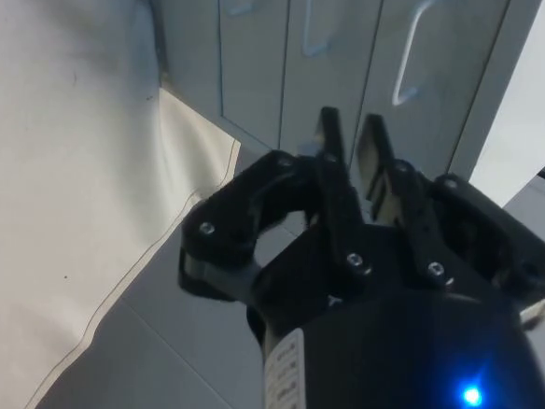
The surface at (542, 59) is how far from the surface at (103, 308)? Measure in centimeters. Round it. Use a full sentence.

The Euclidean distance from the surface at (103, 308) to the surface at (542, 59) measures 59 cm.

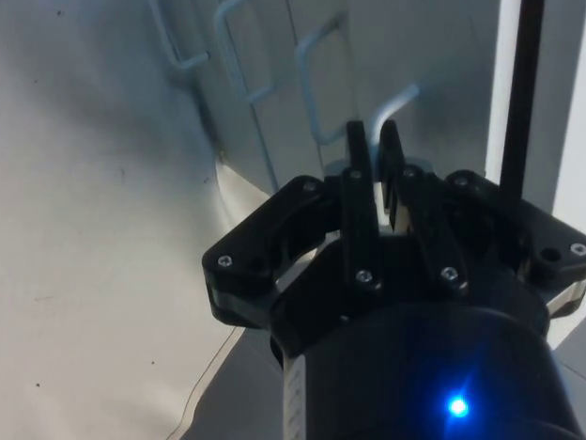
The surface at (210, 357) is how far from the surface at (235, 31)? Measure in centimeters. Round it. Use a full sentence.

The Euclidean distance from the surface at (235, 31) to the surface at (210, 357) measures 44 cm.

